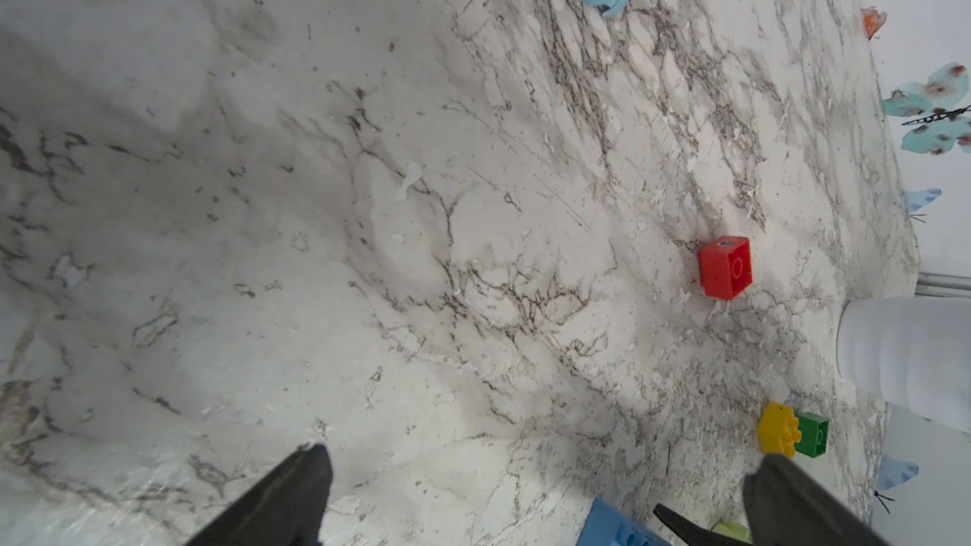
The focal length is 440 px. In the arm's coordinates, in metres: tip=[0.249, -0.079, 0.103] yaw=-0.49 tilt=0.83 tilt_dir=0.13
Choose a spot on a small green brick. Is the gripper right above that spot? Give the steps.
Small green brick: pixel (810, 433)
Spot straight below the gripper: (368, 358)
Error right in the image ≈ 0.405 m
Error up in the image ≈ -0.148 m
Image right, in the arm's axes = (cos(yaw), sin(yaw)) = (cos(-0.49), sin(-0.49)) = (0.882, -0.471)
Image up, in the arm's axes = (-sin(yaw), cos(yaw)) = (0.471, 0.882)
Move = error right × image right + error up × image up = 0.405 × (0.882, -0.471) + (-0.148) × (0.471, 0.882) = (0.288, -0.321) m
Goal = tip + move = (0.249, -0.079) + (0.288, -0.321) = (0.537, -0.400) m
Distance to move = √(0.288² + (-0.321)²) = 0.431 m
Lined up (within 0.02 m)? 0.431 ≥ 0.02, so no
